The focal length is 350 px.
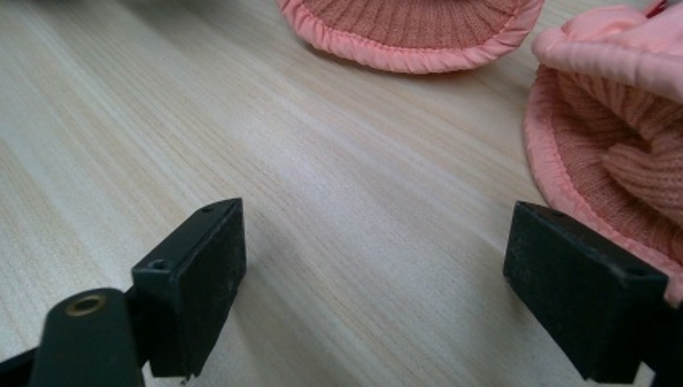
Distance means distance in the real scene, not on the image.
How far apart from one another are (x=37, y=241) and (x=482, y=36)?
0.162 meters

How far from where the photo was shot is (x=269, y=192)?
0.116 m

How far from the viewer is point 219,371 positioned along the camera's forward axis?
91mm

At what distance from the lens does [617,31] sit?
95 mm

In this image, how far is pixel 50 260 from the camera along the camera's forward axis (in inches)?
4.17

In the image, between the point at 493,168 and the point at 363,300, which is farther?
the point at 493,168

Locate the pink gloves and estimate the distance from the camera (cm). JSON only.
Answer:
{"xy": [595, 162], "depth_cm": 10.5}

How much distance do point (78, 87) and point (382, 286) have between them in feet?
0.471

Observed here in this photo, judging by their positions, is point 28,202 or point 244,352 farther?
point 28,202

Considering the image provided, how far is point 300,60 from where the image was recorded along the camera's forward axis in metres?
0.146

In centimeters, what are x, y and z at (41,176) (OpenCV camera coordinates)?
(-10.4, -0.6, 12.1)

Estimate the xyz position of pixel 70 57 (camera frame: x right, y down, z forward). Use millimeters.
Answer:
(-117, -59, 150)

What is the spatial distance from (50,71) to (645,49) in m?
0.204

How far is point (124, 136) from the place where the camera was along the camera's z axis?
0.421ft

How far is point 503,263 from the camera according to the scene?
103mm

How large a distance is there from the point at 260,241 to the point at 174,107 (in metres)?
0.068

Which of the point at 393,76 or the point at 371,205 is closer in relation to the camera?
the point at 371,205

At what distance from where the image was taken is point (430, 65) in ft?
0.427
